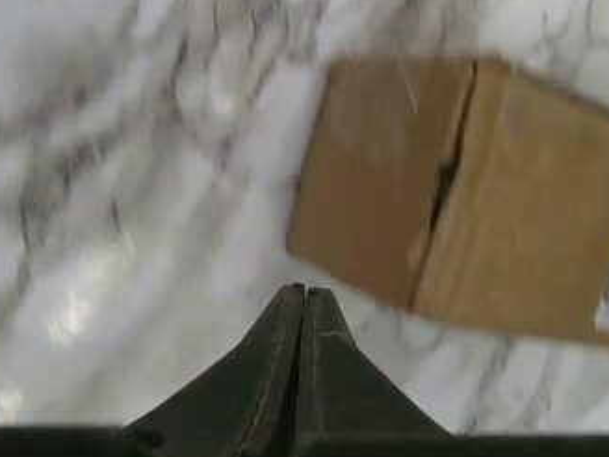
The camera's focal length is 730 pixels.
1. Find the distance between the point at (385, 387) and the camera. (Unit: mm)
92 mm
2. Tell me the distance from the viewpoint to the point at (91, 212). (Unit: mm)
222 mm
3. Of the point at (379, 49) and the point at (507, 103), is the latter farther from the camera? (yes/no)
no
